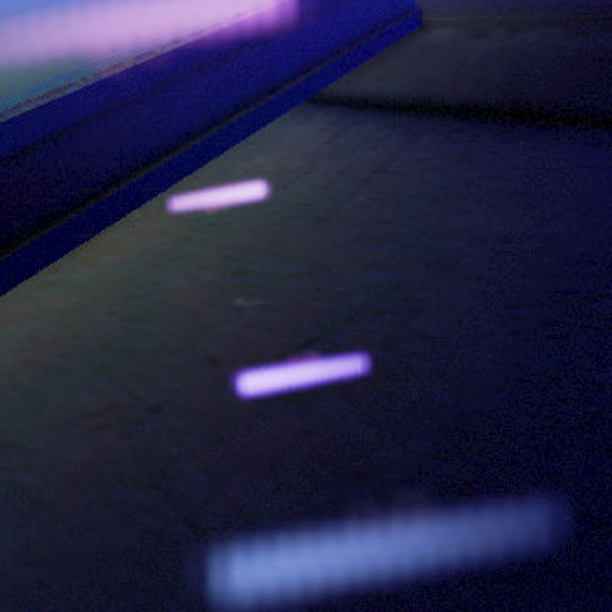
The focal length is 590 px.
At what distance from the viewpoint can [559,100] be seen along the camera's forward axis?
9.48 feet

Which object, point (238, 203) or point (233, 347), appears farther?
point (238, 203)

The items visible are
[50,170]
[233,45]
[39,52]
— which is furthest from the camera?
[39,52]

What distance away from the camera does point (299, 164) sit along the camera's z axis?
281 cm

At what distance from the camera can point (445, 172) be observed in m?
2.59

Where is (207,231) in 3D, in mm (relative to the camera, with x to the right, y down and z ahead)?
(-414, -314, 2382)

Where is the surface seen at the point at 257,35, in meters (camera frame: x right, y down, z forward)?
(-0.17, -0.94, 1.98)

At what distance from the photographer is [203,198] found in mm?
2632

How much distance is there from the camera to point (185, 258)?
2227 millimetres

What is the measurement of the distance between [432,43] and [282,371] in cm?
233

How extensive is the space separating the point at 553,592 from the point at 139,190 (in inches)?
55.0

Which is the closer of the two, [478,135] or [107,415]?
[107,415]

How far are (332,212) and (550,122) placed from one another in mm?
1269

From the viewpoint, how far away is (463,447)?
144 centimetres

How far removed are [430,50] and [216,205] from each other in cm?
156

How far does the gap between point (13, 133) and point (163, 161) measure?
52 centimetres

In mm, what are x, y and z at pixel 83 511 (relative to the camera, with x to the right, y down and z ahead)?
(-526, 478, 1372)

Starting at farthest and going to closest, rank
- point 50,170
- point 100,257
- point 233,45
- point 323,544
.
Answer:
1. point 100,257
2. point 233,45
3. point 50,170
4. point 323,544

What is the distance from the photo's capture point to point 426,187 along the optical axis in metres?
2.50

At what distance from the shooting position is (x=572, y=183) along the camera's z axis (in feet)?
7.86

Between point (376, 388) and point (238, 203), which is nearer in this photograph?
point (376, 388)

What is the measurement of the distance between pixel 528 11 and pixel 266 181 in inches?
67.3

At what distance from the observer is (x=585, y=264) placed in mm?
1965
